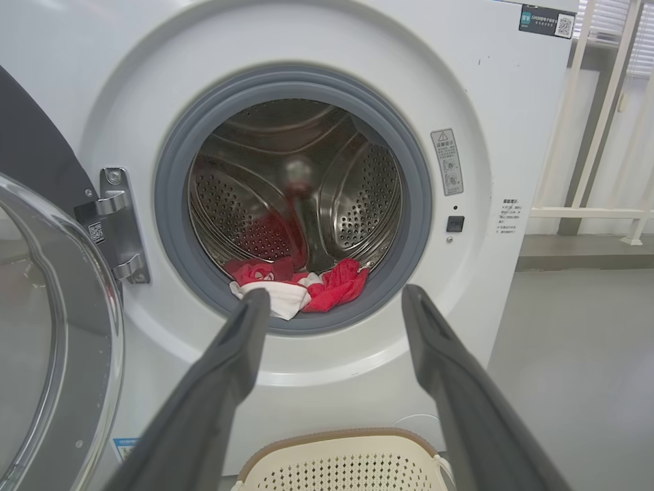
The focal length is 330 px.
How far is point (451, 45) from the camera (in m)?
0.33
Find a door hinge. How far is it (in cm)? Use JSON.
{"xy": [105, 215], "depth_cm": 32.3}
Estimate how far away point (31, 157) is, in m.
0.24
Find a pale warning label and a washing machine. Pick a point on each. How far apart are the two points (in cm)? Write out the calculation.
Pale warning label: at (441, 137), depth ≈ 37.3 cm
Washing machine: at (138, 108), depth ≈ 32.5 cm
Difference across the image ≈ 31.3 cm
Depth difference = 37.3 − 32.5 = 4.8 cm
Distance = √(difference across the image² + depth difference²) = √(31.3² + 4.8²) = 31.7 cm
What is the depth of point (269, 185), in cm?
70.4
